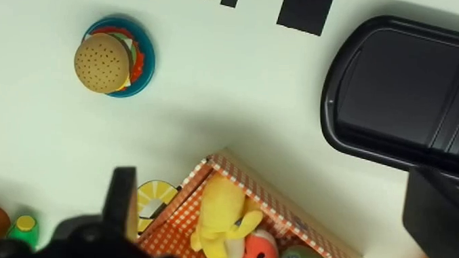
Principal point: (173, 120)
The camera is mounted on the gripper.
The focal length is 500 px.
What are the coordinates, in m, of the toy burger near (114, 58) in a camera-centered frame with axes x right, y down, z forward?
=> (-0.066, -0.071, 0.568)
